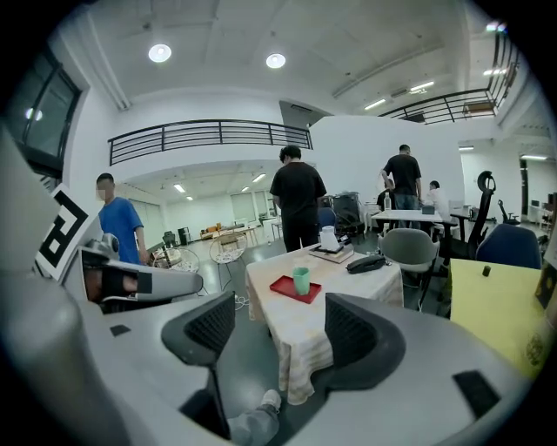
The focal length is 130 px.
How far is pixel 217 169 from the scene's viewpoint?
3.241m

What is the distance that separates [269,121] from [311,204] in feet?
11.684

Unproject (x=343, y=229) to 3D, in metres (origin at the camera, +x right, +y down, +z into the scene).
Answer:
(1.420, 0.069, 2.741)

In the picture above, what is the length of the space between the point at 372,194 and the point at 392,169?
4.557 ft

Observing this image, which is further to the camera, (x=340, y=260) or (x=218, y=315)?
(x=340, y=260)

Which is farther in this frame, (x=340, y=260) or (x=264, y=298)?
(x=340, y=260)

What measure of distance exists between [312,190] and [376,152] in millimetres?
2708

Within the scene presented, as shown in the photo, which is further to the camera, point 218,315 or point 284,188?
point 284,188

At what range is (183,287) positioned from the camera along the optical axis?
10.8 cm

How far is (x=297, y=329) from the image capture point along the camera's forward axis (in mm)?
307

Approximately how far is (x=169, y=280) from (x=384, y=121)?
13.177ft

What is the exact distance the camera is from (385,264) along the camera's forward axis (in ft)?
1.672

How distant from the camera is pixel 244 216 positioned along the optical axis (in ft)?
17.218

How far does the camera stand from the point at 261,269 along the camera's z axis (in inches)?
28.35

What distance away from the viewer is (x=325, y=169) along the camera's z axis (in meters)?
3.731

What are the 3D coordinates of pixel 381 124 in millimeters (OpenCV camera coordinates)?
(2370, -2371, 2111)

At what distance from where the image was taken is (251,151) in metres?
3.121
